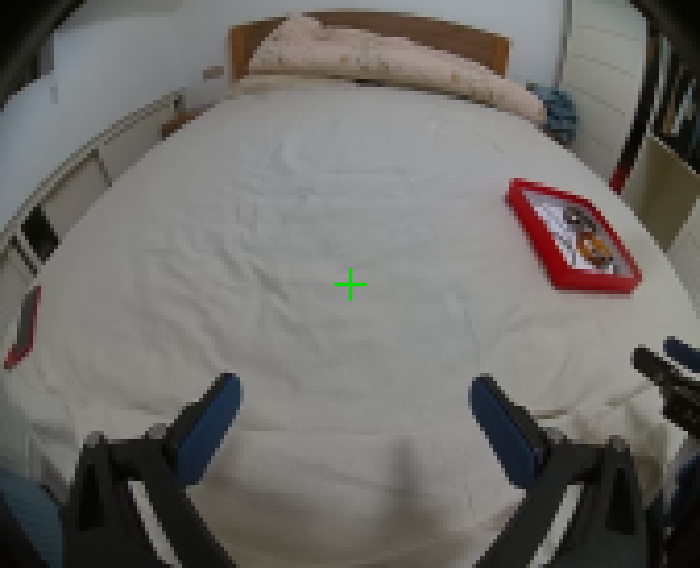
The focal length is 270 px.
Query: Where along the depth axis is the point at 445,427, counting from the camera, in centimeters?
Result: 17.7 centimetres.
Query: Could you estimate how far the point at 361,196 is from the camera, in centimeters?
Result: 35.9 centimetres.
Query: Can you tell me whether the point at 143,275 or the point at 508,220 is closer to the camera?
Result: The point at 143,275.
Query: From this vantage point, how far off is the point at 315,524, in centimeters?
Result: 13.2 centimetres.
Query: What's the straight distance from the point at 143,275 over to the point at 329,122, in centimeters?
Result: 58.2 centimetres.
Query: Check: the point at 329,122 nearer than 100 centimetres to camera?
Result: Yep.
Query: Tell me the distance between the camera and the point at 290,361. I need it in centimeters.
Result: 21.0 centimetres.
